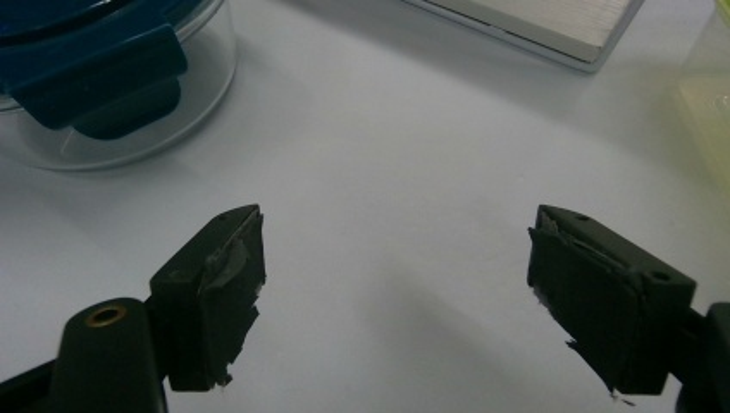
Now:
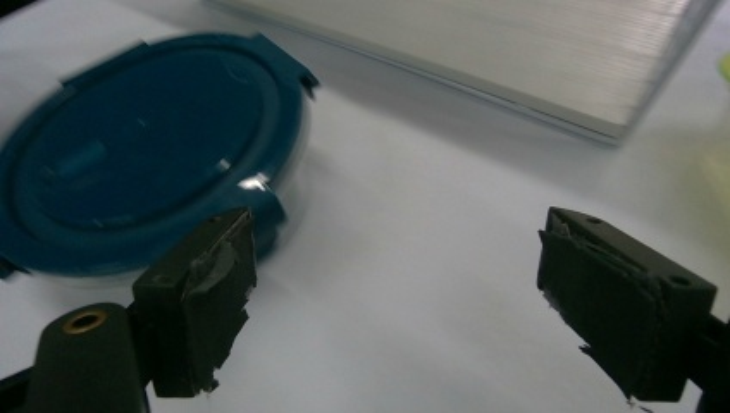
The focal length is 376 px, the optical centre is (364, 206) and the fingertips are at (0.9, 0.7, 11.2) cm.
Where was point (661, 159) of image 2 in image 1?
[635, 87]
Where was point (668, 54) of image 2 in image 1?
out of view
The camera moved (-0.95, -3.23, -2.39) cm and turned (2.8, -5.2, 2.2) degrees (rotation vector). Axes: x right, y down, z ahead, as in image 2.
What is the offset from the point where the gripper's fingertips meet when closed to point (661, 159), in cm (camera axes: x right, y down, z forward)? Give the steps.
Match in image 1: (635, 87)
Lens distortion: small
With the camera's turn undone = (635, 87) rotated by (-2.8, 5.2, -2.2) degrees = (681, 88)
Parallax in y = 88 - 159 = -71 px
Pixels from centre = 88 - 206 = -118 px
Depth = (focal length × move down - pixels from centre × move ahead) / parallax = (376 × (-3.23) - (-118) × (-2.39)) / (-71) = (-1214.48 - 282.02) / (-71) = -1496.5 / (-71) = 21.1 cm
Right of the camera ≈ 16.9 cm
Down from the camera ≈ -2.7 cm
From the fingertips = (right, down, depth) - fingertips = (16.9, -2.7, 21.1) - (0.9, 0.7, 11.2) = (16.0, -3.4, 9.9) cm
Between the fingers? no
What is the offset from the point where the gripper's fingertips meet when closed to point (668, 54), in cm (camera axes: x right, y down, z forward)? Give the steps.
Match in image 1: out of view, so can't triangulate
Depth by eye ≈ 24.0 cm
Right of the camera ≈ 19.7 cm
Down from the camera ≈ -9.8 cm
From the fingertips = (right, down, depth) - fingertips = (19.7, -9.8, 24.0) - (0.9, 0.7, 11.2) = (18.8, -10.5, 12.8) cm
Between the fingers? no
